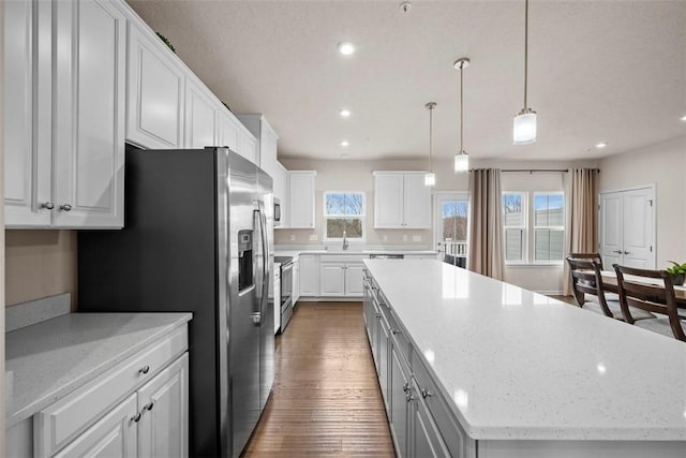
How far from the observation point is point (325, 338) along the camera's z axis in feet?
12.3

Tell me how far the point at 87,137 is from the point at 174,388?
45.1 inches

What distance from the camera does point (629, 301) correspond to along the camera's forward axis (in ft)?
7.86

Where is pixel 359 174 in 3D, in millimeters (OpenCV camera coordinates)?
(321, -1056, 6117)

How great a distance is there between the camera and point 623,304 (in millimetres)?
2477

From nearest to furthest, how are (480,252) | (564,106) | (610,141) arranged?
(564,106) < (610,141) < (480,252)

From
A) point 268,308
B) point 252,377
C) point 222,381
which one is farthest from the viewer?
point 268,308

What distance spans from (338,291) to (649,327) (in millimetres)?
3893

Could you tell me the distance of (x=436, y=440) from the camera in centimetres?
95

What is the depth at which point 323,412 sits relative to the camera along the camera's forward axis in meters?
2.26

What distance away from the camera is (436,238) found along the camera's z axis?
6.14m

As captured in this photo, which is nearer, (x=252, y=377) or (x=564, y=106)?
(x=252, y=377)

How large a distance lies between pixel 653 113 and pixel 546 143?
51.8 inches

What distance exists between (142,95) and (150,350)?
127cm

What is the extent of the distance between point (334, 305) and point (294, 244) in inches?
57.1

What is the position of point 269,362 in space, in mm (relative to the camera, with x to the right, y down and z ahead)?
(-551, 997, 2375)

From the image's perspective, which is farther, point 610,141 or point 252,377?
point 610,141

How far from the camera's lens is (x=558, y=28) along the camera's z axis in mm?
2068

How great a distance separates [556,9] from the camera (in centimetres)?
189

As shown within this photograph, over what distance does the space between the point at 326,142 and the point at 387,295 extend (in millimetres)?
3444

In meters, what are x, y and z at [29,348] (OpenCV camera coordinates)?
(-1.16, 0.44, 1.17)

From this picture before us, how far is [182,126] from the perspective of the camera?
2.07 meters

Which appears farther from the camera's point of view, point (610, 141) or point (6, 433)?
point (610, 141)
